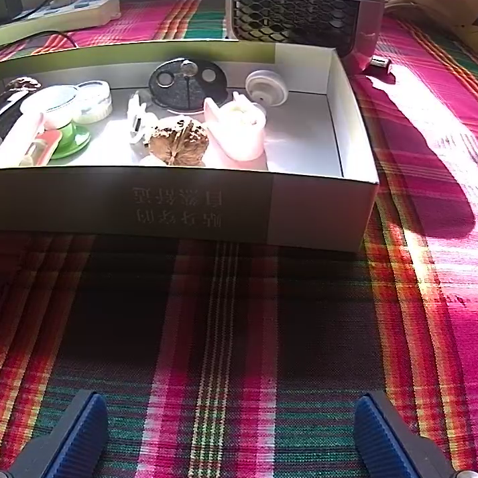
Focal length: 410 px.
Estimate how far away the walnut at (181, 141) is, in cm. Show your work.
Physical size ≈ 2.6 cm
Edges: (152, 130), (205, 151)
Size in the image = √((205 - 152)² + (151 - 130)²) = 57 px
Depth = focal length · physical size / size in the image = 410 · 2.6 / 57 = 18.7 cm
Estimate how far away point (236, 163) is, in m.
0.195
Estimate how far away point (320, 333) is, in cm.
13.8
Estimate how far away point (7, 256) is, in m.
0.162
